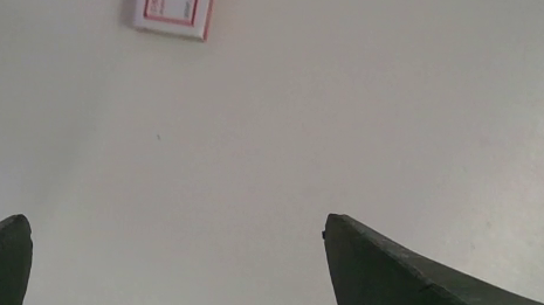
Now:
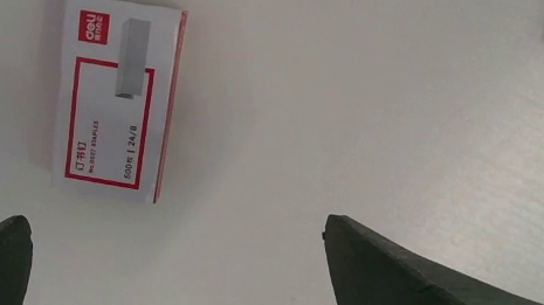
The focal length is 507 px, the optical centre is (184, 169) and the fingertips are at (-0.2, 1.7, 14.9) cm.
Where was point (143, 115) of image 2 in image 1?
out of view
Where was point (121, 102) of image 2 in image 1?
out of view
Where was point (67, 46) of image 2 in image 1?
out of view
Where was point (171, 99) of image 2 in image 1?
out of view
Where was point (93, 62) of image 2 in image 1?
out of view
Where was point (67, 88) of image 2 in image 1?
out of view
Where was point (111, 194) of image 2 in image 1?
[174, 32]
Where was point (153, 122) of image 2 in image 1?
out of view
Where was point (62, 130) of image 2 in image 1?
out of view
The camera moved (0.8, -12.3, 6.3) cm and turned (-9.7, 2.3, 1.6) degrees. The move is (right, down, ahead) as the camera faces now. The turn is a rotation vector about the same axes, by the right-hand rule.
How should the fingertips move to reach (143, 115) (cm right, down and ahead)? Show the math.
Match in image 1: out of view, so can't triangulate
Depth by eye ≈ 17.1 cm
Right of the camera = (x - centre x) * depth / focal length = (143 - 184) * 17.1 / 507 = -1.4 cm
Down from the camera = (y - centre y) * depth / focal length = (115 - 169) * 17.1 / 507 = -1.8 cm
From the fingertips = (right, down, depth) - fingertips = (-1.4, -1.8, 17.1) - (-0.2, 1.7, 14.9) = (-1.2, -3.5, 2.2) cm
Between the fingers? no
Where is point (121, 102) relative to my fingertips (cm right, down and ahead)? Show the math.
Match in image 1: out of view, so can't triangulate
Depth by eye ≈ 17.0 cm
Right of the camera = (x - centre x) * depth / focal length = (121 - 184) * 17.0 / 507 = -2.1 cm
Down from the camera = (y - centre y) * depth / focal length = (102 - 169) * 17.0 / 507 = -2.2 cm
From the fingertips = (right, down, depth) - fingertips = (-2.1, -2.2, 17.0) - (-0.2, 1.7, 14.9) = (-1.9, -3.9, 2.1) cm
Between the fingers? no
